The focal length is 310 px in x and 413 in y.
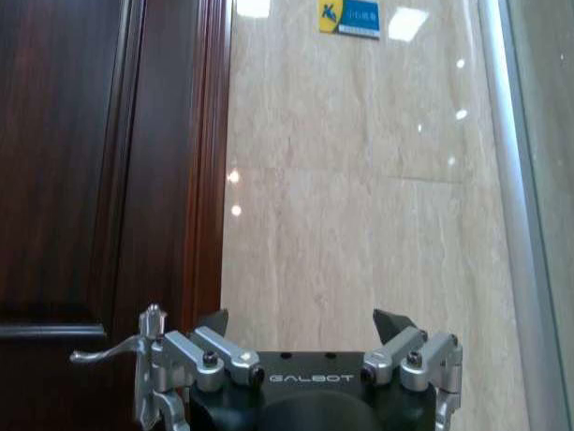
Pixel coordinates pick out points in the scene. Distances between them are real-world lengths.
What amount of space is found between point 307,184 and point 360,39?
284mm

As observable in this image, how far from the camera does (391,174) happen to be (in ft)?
1.997

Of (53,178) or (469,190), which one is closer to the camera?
(53,178)

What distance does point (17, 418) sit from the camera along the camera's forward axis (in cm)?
47.4

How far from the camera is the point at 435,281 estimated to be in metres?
0.578

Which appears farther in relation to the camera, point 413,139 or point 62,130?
point 413,139

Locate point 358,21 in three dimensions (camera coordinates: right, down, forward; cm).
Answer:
(15.7, -32.2, 67.0)

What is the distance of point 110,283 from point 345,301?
41.2cm

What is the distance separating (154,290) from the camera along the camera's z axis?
53.5cm

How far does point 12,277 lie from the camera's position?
489 millimetres

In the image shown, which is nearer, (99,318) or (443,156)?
(99,318)

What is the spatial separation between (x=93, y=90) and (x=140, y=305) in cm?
30.9

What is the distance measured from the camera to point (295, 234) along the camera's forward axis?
1.845ft

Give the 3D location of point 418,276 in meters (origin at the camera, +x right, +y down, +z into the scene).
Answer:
(0.249, 0.087, 0.576)

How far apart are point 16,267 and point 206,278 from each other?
311 mm

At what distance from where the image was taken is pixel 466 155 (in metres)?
0.639

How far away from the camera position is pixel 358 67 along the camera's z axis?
2.127ft

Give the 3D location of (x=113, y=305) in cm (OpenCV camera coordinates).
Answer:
(-29.9, 11.7, 51.7)

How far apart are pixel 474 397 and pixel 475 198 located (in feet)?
0.947

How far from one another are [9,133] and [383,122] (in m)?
0.687

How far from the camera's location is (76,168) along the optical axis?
0.525 m
